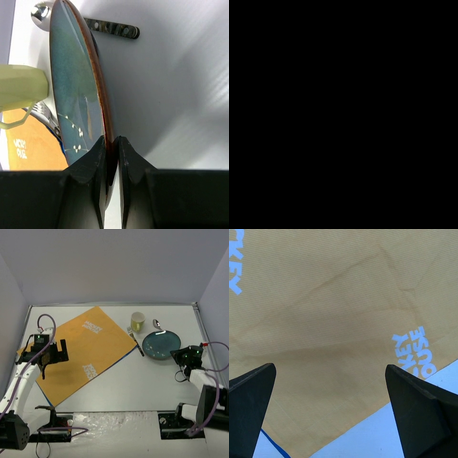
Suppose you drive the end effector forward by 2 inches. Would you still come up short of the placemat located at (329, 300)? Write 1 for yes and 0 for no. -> 1
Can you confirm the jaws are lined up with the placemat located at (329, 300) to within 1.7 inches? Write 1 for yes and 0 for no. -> 1
